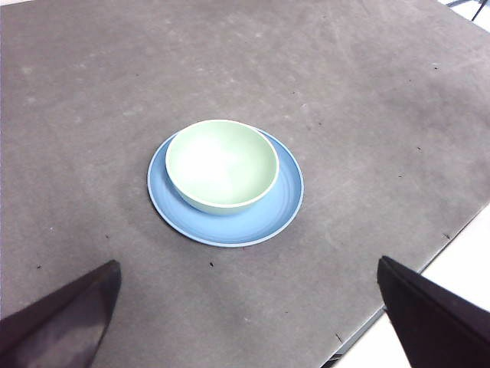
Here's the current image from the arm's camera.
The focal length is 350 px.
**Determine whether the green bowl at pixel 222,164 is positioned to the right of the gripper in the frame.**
No

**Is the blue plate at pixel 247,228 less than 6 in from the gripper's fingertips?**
No

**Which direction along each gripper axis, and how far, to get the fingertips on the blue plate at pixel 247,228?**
It's 0.2 in left, 5.1 in down and 11.0 in forward.

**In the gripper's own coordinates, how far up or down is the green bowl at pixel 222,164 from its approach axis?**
For the arm to point straight at the green bowl at pixel 222,164, its up/down shift in the gripper's frame is 2.8 in down.

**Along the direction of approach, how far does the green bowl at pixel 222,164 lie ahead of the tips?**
I'd say 13.9 in.

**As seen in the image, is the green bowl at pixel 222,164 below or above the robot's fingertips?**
In the image, the green bowl at pixel 222,164 is above the robot's fingertips.

